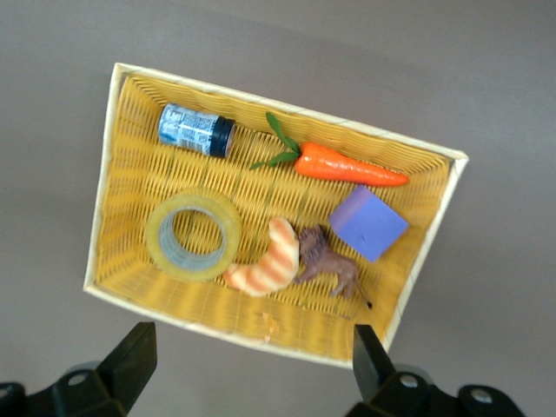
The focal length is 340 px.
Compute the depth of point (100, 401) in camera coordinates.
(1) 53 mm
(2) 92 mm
(2)
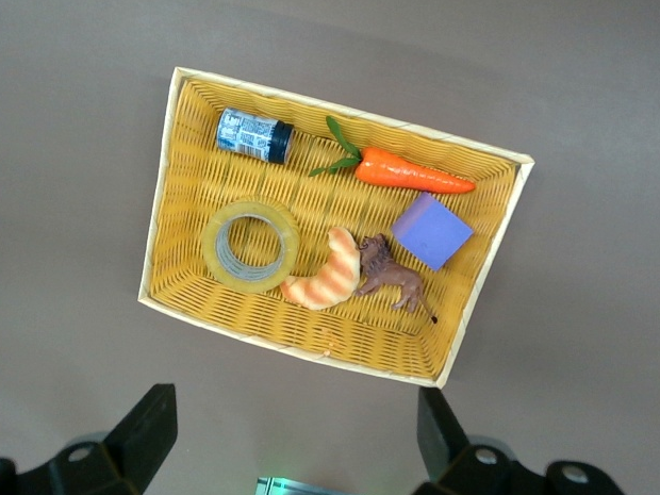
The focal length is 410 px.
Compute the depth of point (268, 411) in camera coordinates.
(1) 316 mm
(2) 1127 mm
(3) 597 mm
(3)
